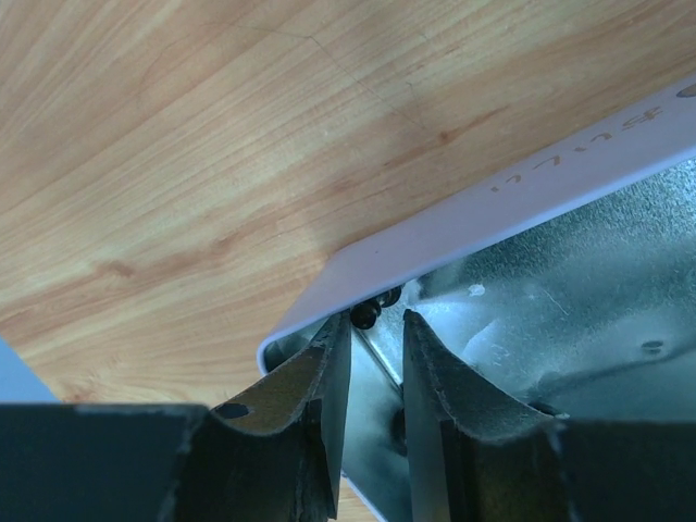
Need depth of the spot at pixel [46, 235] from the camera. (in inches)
About 8.3 in.

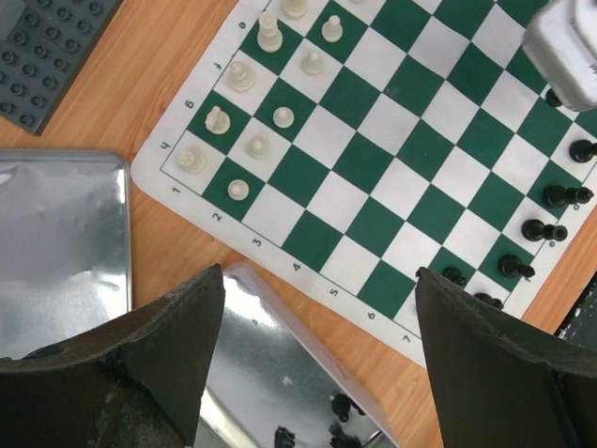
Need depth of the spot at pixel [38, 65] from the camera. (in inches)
About 12.2 in.

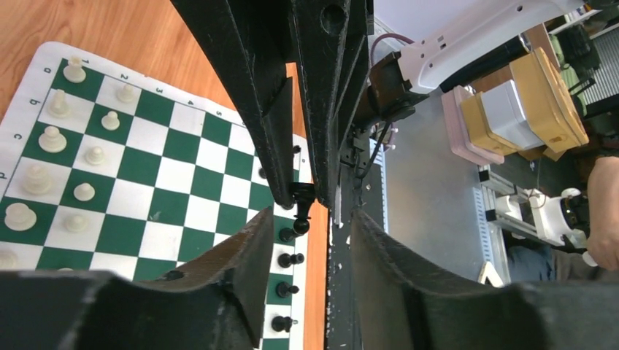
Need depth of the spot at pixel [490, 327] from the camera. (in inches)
About 1.6 in.

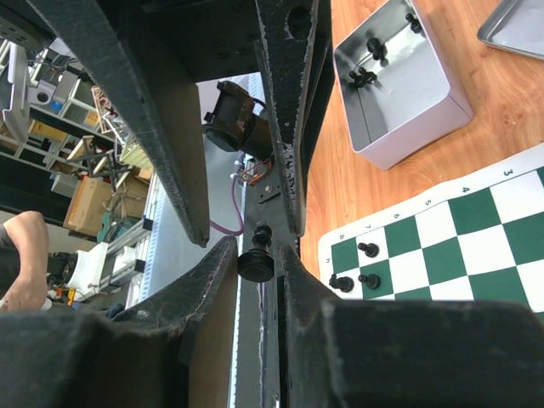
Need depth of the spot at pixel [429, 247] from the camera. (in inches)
About 13.7 in.

